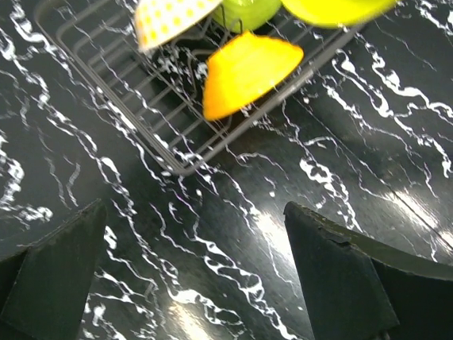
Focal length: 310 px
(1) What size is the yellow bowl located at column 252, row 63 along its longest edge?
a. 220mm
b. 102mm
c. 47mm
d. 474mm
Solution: b
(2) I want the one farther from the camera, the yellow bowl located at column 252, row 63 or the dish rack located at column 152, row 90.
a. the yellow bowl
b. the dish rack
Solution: b
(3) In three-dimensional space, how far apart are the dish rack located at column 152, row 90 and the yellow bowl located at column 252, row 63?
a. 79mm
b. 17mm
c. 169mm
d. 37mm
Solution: c
